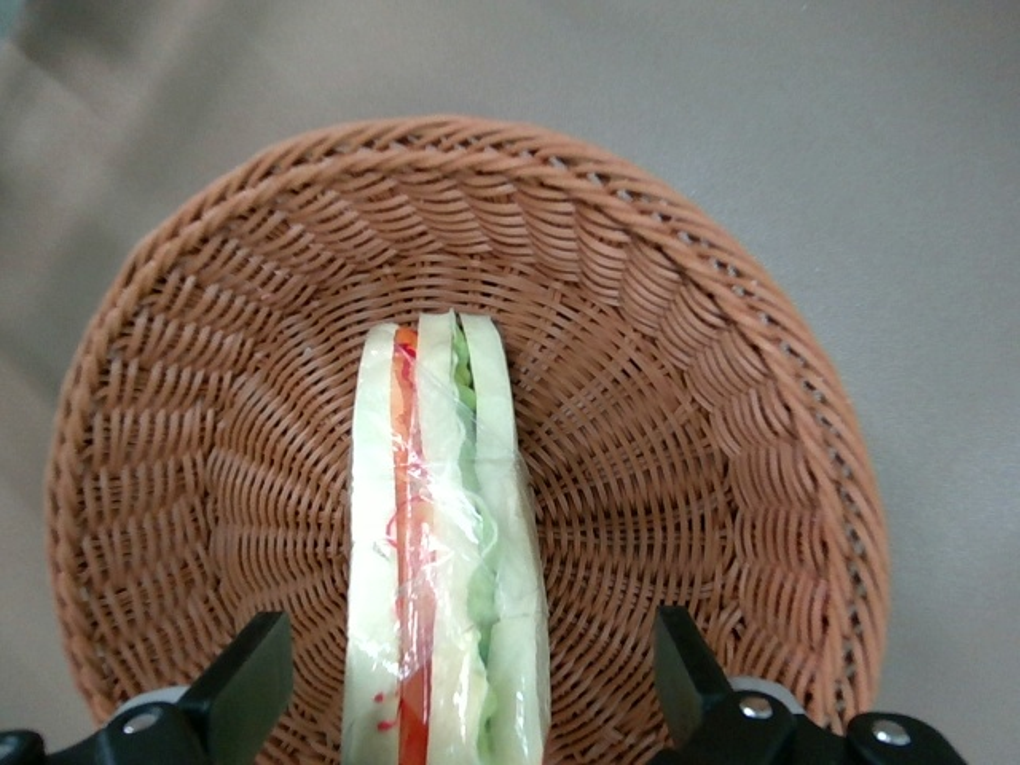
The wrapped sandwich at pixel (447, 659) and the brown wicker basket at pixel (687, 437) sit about 12.5 cm from each other.
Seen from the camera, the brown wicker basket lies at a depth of 23.0 cm.
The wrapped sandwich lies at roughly 14.6 cm from the camera.
